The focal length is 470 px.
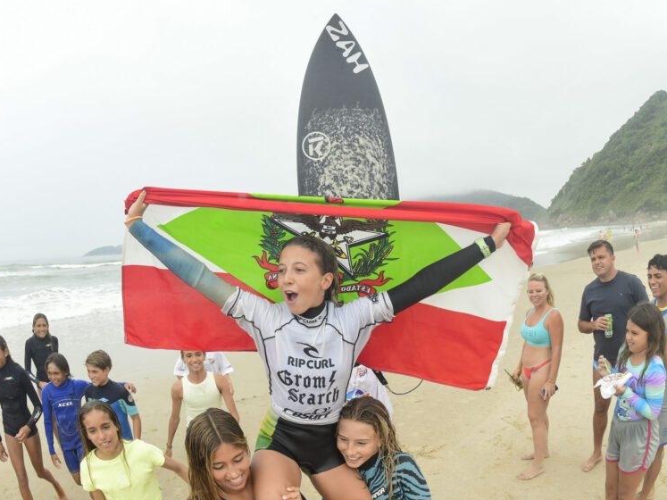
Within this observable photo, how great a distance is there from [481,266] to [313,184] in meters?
1.68

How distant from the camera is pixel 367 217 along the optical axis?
2.54 metres

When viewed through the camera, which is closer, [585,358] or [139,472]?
[139,472]

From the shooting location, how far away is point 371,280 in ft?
8.79

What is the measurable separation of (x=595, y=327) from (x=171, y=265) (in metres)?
3.39

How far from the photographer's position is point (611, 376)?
9.76ft

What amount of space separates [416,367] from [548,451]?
120 inches

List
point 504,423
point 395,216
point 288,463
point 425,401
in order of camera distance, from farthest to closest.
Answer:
point 425,401 → point 504,423 → point 395,216 → point 288,463

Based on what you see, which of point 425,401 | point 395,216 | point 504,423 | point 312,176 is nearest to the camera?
point 395,216

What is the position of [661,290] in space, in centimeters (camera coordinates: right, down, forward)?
(244, 30, 344)

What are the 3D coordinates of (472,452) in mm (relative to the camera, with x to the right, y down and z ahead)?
(1493, 2169, 4983)

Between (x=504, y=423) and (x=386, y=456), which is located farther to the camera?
(x=504, y=423)

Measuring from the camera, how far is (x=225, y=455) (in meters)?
1.92

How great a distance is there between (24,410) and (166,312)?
2458mm

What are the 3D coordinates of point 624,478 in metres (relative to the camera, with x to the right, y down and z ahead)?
(1.91, 1.50, 3.03)

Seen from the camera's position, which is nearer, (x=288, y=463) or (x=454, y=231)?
(x=288, y=463)

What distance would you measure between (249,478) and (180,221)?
56.9 inches

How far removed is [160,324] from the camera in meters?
2.79

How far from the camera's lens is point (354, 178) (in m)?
3.72

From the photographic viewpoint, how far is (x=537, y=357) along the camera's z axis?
13.7 feet

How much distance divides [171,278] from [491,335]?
6.03 feet

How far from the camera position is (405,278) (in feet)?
8.67

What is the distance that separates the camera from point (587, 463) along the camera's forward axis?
170 inches
